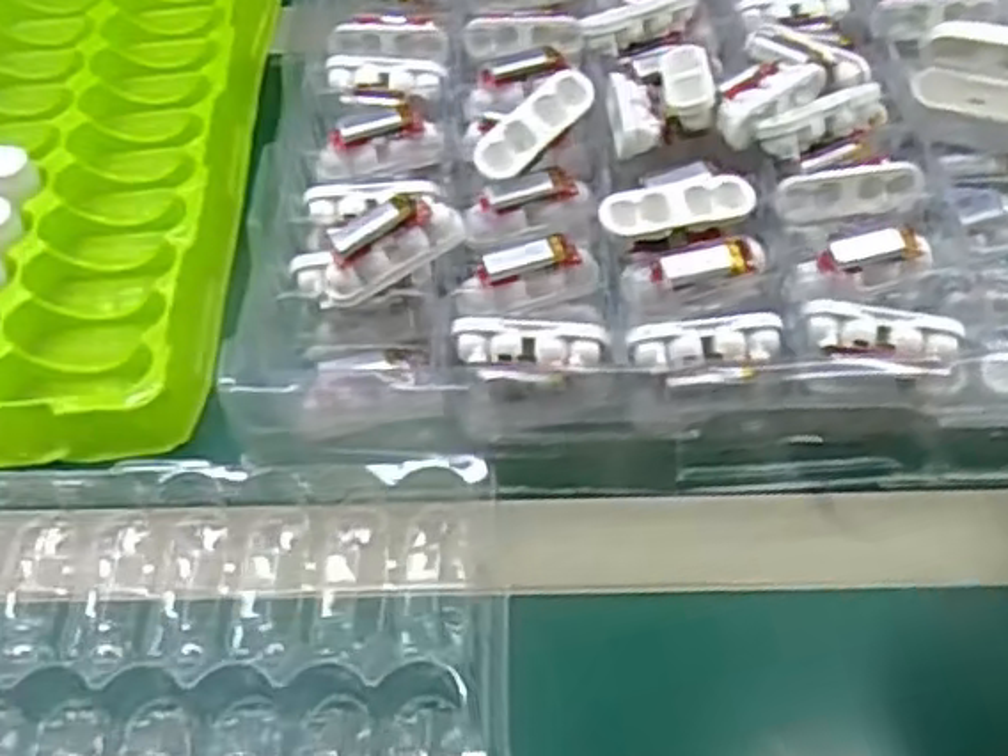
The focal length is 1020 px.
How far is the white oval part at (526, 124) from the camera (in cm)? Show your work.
Edges: (480, 174), (585, 75)
Actual span: about 6.4 cm
Span in pixels = sqrt((585 - 480)^2 + (174 - 75)^2) = 144 px
Depth = focal length * actual span / span in pixels = 1020 * 6.4 / 144 = 45.3 cm
